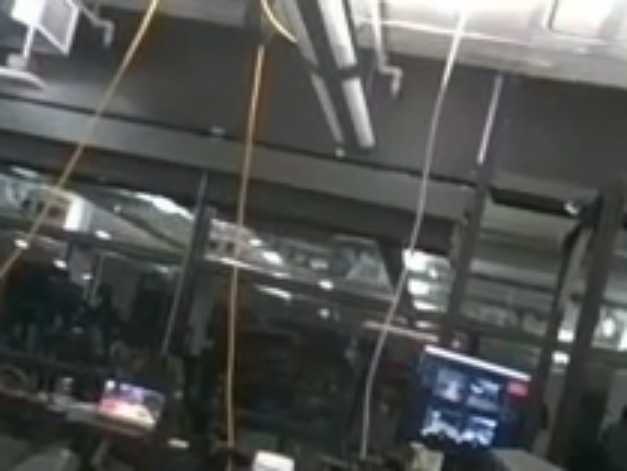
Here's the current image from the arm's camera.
Query: Which would the camera see as farther away: pixel [325, 61] or pixel [172, 232]?
Result: pixel [172, 232]
Query: Give me the depth of pixel [487, 115].
Result: around 5.00m
Query: Find the distance between pixel [433, 238] and the camera.
Result: around 4.89m
Query: Based on this photo, what's the distance between pixel [202, 211] and pixel [172, 232]?
Result: around 0.19m
Query: Tell me the distance between pixel [433, 238] and pixel [487, 115].
Result: around 0.67m
Query: How far is pixel [232, 250] from where the picture was taken?
Result: around 4.94m
Query: Can you tell if pixel [361, 418] is more than 10m away from the camera? Reply YES or NO.
Result: NO
